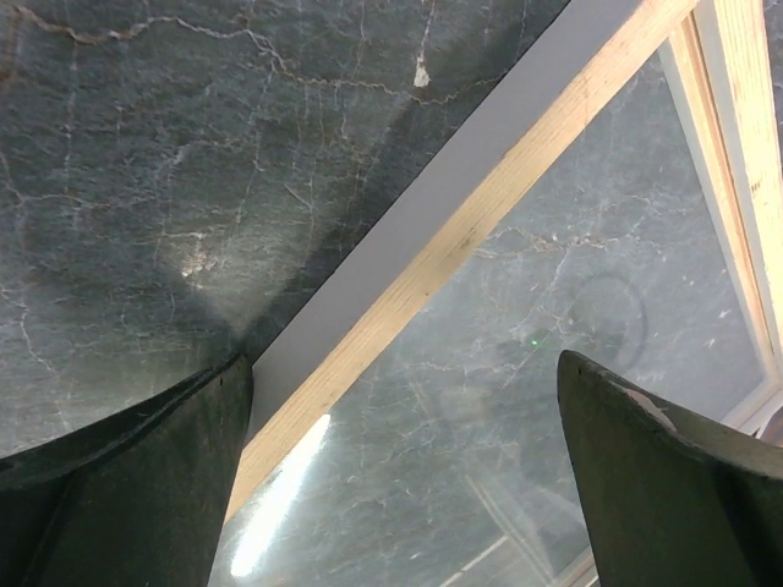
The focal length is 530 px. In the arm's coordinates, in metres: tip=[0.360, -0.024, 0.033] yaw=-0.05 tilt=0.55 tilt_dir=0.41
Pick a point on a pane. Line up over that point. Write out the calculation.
Pane: at (425, 498)
Going straight down, the gripper lands at: (366, 314)
Error right in the image ≈ 0.027 m
Error up in the image ≈ -0.130 m
Image right, in the arm's axes = (cos(yaw), sin(yaw)) = (cos(-0.05), sin(-0.05)) = (0.999, -0.050)
Image up, in the arm's axes = (-sin(yaw), cos(yaw)) = (0.050, 0.999)
Move = error right × image right + error up × image up = 0.027 × (0.999, -0.050) + (-0.130) × (0.050, 0.999) = (0.020, -0.131) m
Target = tip + move = (0.360, -0.024) + (0.020, -0.131) = (0.380, -0.155) m
Length of the move = √(0.020² + (-0.131)²) = 0.133 m
Already lined up (within 0.02 m)? 0.133 ≥ 0.02, so no
